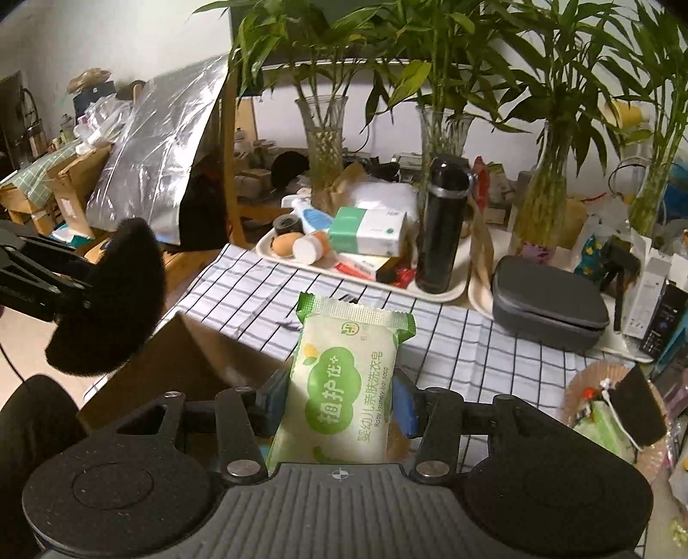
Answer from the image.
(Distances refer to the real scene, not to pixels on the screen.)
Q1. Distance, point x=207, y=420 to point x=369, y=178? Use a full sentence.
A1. In the real scene, point x=207, y=420 and point x=369, y=178 are separated by 72.6 centimeters, point to point.

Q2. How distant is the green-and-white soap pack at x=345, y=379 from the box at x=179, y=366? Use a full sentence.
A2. The distance from the box at x=179, y=366 to the green-and-white soap pack at x=345, y=379 is 26.7 centimeters.

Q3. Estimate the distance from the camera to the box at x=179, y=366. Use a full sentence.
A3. The box at x=179, y=366 appears at a camera distance of 32.0 centimeters.

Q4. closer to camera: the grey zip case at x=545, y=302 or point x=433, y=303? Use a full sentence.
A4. Comparing the grey zip case at x=545, y=302 and point x=433, y=303, the smaller distance from the camera belongs to the grey zip case at x=545, y=302.

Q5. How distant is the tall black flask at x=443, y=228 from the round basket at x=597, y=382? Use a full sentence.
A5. The distance separating the round basket at x=597, y=382 and the tall black flask at x=443, y=228 is roughly 35.4 centimeters.

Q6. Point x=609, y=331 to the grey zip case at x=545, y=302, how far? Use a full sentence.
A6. Between point x=609, y=331 and the grey zip case at x=545, y=302, the distance is 21.0 centimeters.

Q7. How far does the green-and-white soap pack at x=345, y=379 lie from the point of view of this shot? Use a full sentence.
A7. The range from the camera to the green-and-white soap pack at x=345, y=379 is 12.7 centimeters.

